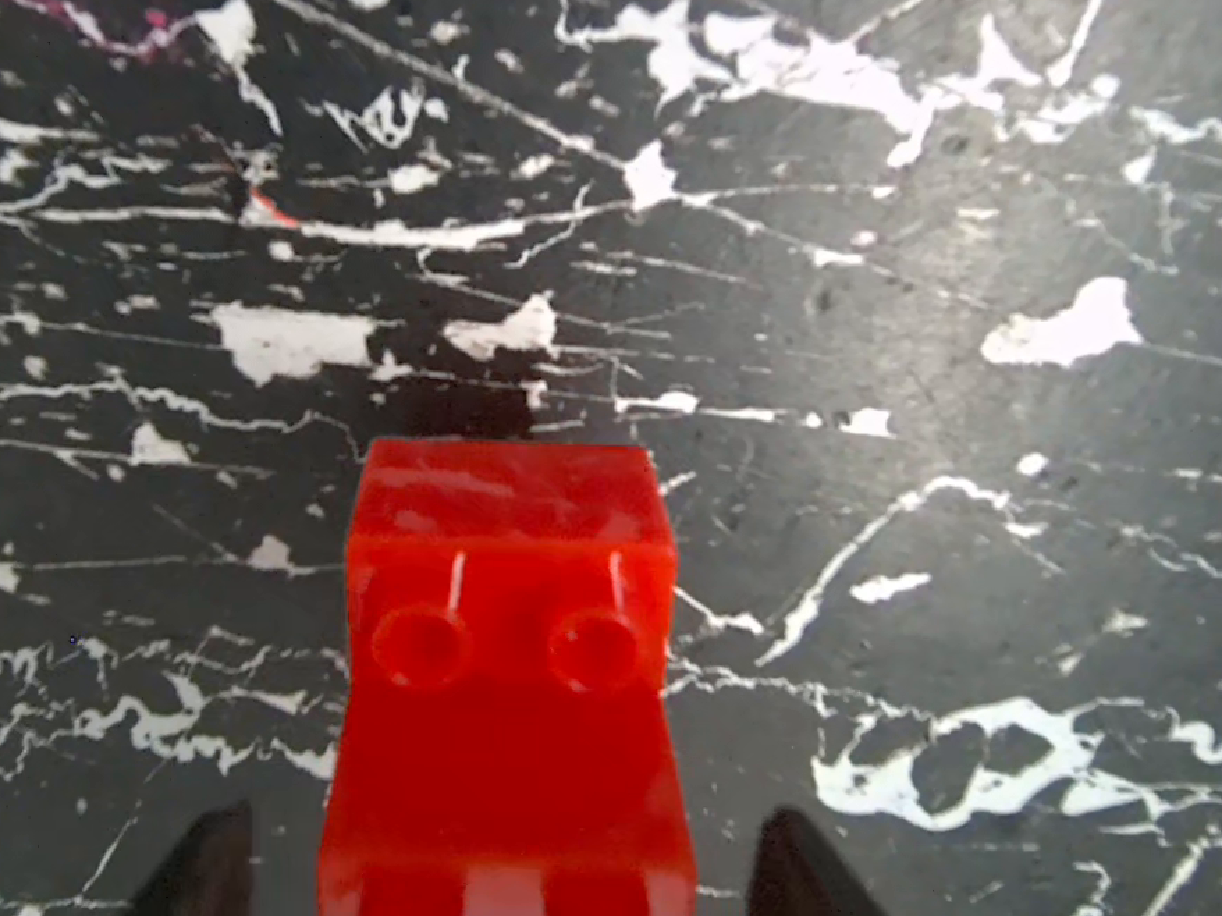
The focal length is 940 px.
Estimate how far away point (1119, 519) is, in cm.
13.4
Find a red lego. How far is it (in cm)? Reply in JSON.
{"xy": [505, 867], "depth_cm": 7.7}
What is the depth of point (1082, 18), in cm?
10.9
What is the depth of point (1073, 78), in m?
0.112
